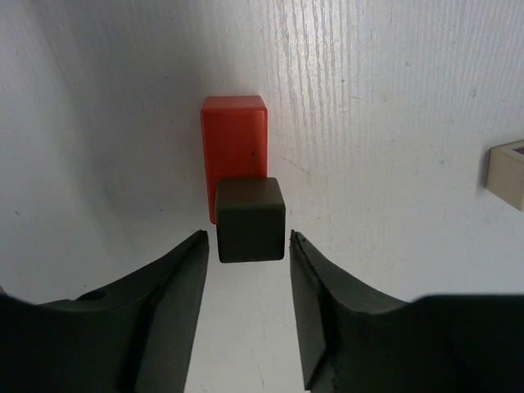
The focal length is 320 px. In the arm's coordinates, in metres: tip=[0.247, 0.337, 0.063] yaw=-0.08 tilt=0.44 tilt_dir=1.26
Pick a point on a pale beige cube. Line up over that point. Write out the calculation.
Pale beige cube: pixel (504, 183)
Where the gripper would land: (248, 237)
Error right in the picture ≈ 0.153 m
Error up in the picture ≈ 0.007 m
Picture right, in the arm's axes = (cos(yaw), sin(yaw)) = (cos(-0.08), sin(-0.08)) = (0.997, -0.080)
Picture up, in the arm's axes = (-sin(yaw), cos(yaw)) = (0.080, 0.997)
Move = error right * picture right + error up * picture up = 0.153 * (0.997, -0.080) + 0.007 * (0.080, 0.997) = (0.153, -0.005) m
New position = tip + move = (0.247, 0.337) + (0.153, -0.005) = (0.400, 0.332) m
Distance to move = sqrt(0.153^2 + (-0.005)^2) = 0.153 m
Lined up to begin with (within 0.02 m)? 0.153 >= 0.02, so no
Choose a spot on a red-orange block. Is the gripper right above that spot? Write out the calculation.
Red-orange block: pixel (233, 120)
Where the gripper would land: (248, 237)
Error right in the picture ≈ -0.004 m
Error up in the picture ≈ 0.050 m
Picture right, in the arm's axes = (cos(yaw), sin(yaw)) = (cos(-0.08), sin(-0.08)) = (0.997, -0.080)
Picture up, in the arm's axes = (-sin(yaw), cos(yaw)) = (0.080, 0.997)
Move = error right * picture right + error up * picture up = -0.004 * (0.997, -0.080) + 0.050 * (0.080, 0.997) = (0.000, 0.050) m
New position = tip + move = (0.247, 0.337) + (0.000, 0.050) = (0.247, 0.387) m
Distance to move = sqrt(0.000^2 + 0.050^2) = 0.050 m
Lined up (within 0.02 m)? 0.050 >= 0.02, so no
